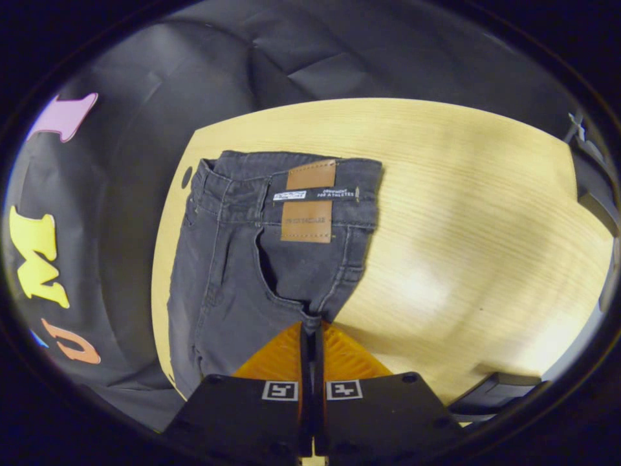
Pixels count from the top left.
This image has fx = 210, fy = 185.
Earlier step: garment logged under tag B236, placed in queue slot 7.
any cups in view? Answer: No, no cups.
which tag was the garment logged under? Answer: It was logged under tag B236.
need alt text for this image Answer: Gripper with orange fingers at a pair of dark jeans on a light wood tabletop.
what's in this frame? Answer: A wrist-camera view of dark jeans with a brown patch lying on a light wood table, with the gripper's orange fingers at the jeans and colorful letters on black material to the left.
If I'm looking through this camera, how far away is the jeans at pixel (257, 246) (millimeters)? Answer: 181 mm.
